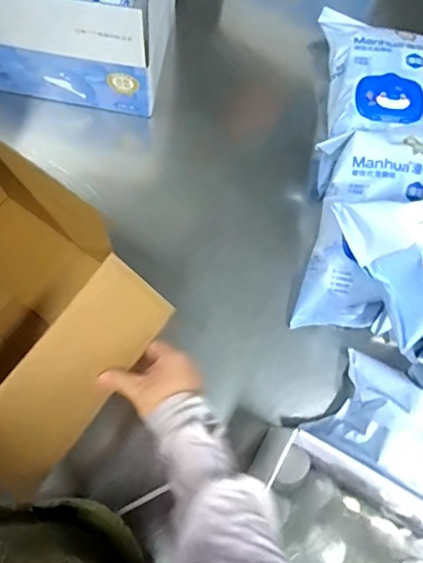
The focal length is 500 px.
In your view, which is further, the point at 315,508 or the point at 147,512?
the point at 147,512

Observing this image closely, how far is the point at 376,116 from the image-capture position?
0.650 metres

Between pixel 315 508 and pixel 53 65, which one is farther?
pixel 53 65

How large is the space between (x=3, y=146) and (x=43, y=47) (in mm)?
193

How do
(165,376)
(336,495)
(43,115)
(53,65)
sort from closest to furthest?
(165,376) < (336,495) < (53,65) < (43,115)

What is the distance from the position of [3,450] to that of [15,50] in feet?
1.553

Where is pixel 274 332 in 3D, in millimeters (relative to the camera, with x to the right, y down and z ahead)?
(77, 64, 660)

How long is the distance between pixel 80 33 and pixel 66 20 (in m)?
0.022

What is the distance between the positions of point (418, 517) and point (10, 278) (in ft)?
1.738

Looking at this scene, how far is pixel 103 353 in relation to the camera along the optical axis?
0.519 m

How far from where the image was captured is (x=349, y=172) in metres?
0.605

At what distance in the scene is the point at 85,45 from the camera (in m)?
0.568

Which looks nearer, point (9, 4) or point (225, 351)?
point (9, 4)

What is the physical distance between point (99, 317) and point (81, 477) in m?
0.235

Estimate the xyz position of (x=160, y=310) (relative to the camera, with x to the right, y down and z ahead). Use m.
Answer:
(-0.058, 0.031, 0.547)

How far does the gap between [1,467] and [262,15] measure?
0.809 meters

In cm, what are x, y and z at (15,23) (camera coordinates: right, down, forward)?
(-22.7, -29.8, 54.7)

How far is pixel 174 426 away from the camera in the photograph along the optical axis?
45.7 centimetres

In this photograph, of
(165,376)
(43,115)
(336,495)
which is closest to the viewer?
(165,376)

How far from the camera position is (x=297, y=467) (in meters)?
0.528

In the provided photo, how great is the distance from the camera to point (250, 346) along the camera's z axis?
65.2cm

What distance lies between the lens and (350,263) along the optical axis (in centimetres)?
59.2

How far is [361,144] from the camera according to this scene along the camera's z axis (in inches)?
23.50
